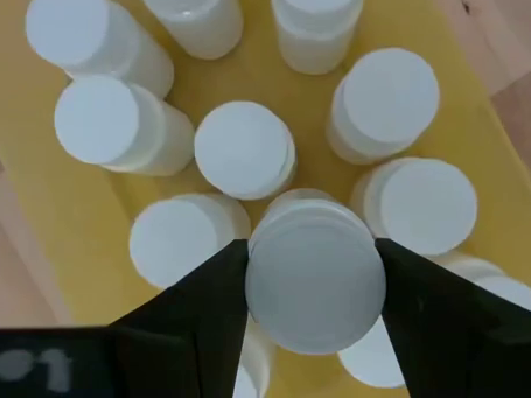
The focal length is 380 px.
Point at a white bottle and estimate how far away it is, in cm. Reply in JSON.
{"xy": [88, 36], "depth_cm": 14.7}
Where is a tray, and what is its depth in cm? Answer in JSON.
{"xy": [83, 201], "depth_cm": 22.1}
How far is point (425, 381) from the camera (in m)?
0.08
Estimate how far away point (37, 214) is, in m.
0.22
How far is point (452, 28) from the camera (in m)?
0.21
